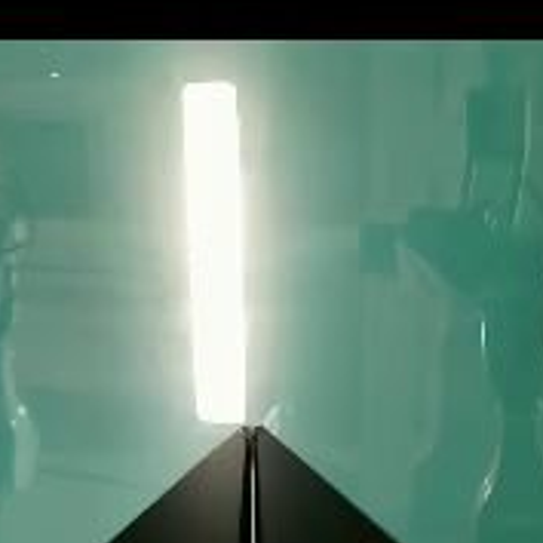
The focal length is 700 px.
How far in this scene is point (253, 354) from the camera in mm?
328

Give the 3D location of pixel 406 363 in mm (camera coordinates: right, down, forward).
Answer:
(59, 41, 313)

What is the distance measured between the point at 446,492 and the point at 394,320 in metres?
0.084

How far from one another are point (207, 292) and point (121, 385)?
6.8cm

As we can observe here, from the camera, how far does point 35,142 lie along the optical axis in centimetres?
33.1

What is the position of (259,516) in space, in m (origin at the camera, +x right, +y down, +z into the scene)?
(-0.002, 0.049, 0.138)

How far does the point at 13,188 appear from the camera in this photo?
338 mm

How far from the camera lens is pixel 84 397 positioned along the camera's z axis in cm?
35.3

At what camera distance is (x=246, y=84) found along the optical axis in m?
0.305

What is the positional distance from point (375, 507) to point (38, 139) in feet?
0.774

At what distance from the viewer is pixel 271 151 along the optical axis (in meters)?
0.308

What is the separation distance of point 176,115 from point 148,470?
177 millimetres

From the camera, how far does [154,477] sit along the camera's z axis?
35.2 centimetres

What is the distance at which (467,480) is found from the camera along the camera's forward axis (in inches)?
12.51

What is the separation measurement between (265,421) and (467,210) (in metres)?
0.132

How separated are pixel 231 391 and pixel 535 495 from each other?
0.469 feet

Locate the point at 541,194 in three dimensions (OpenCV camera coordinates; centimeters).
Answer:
(10.5, -2.9, 29.0)

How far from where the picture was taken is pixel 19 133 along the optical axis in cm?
33.2
